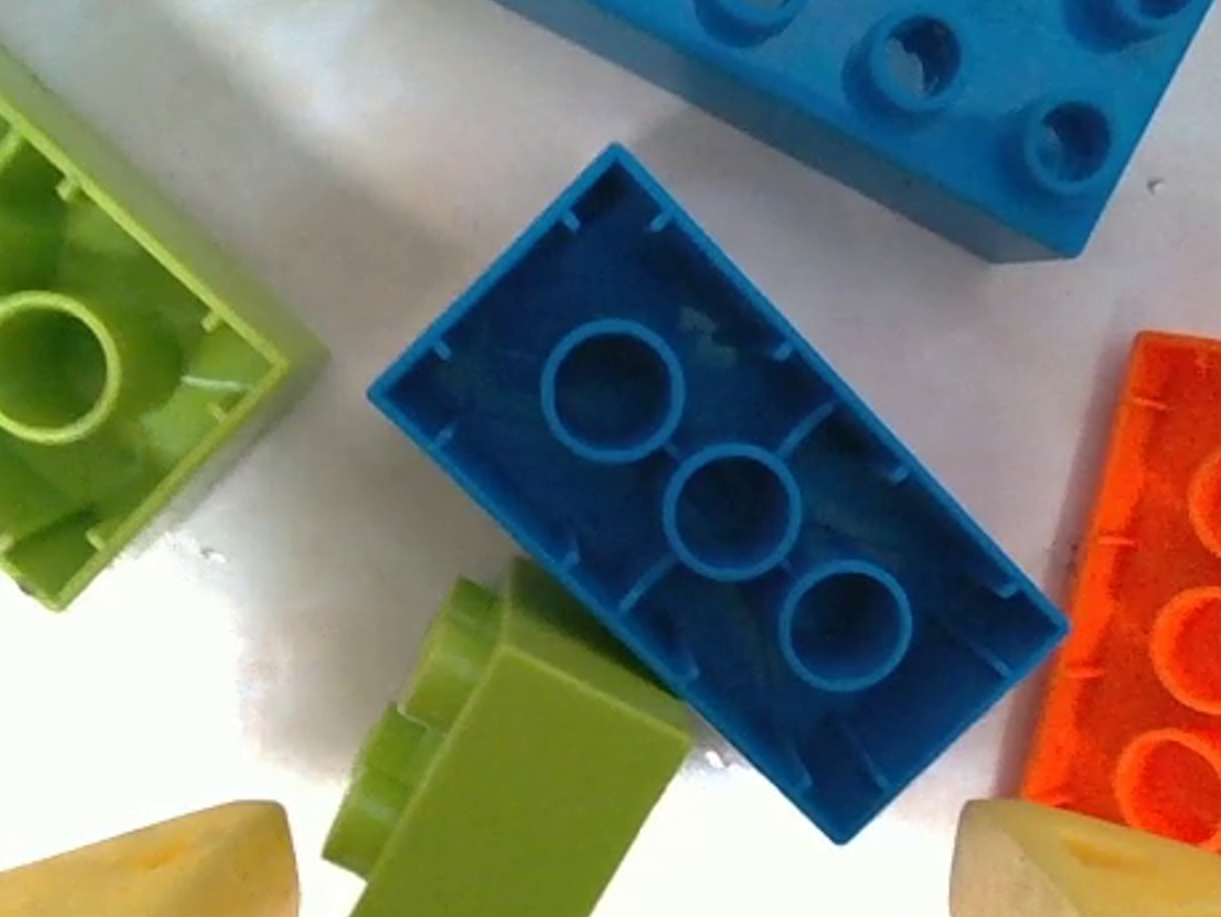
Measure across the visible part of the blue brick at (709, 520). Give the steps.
Physical size ~ 3.0 cm
Endpoints: (607, 622), (845, 385)
Size in the image = sqrt((845 - 607)**2 + (622 - 385)**2) = 336 px
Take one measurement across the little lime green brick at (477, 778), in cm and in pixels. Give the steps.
Physical size ~ 2.7 cm
Endpoints: (382, 722), (620, 864)
Size in the image = sqrt((620 - 382)**2 + (864 - 722)**2) = 277 px
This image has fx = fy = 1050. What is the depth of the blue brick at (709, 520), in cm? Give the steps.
Distance = focal length * physical size / size in the image = 1050 * 3.0 / 336 = 9.4 cm
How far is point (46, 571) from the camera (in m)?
0.093
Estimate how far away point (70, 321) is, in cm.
10.0
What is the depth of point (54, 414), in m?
0.096
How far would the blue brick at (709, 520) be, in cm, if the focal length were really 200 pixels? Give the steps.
Distance = focal length * physical size / size in the image = 200 * 3.0 / 336 = 1.8 cm
